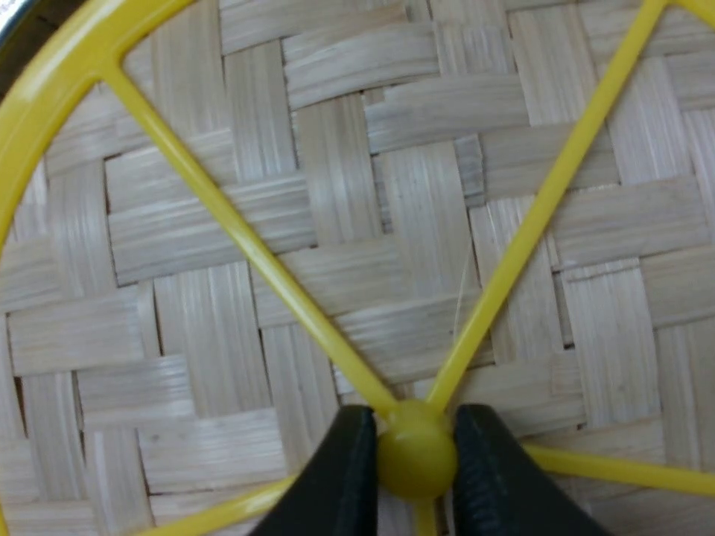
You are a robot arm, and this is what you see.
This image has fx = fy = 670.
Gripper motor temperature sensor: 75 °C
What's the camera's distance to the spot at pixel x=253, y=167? 12.9 centimeters.
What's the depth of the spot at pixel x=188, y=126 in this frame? 13.4 centimeters.
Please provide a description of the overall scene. A yellow object with a rounded knob and several thin spokes leading to a curved rim lies over a woven surface of pale, flat strips. Two dark gripper fingers are positioned on either side of the knob at the bottom of the view.
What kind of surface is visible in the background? A pale woven surface of flat strips
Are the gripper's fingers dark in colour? Yes, the gripper's fingers are dark in colour.
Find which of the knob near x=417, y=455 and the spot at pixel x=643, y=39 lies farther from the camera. The spot at pixel x=643, y=39.
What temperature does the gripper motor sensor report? 75 °C
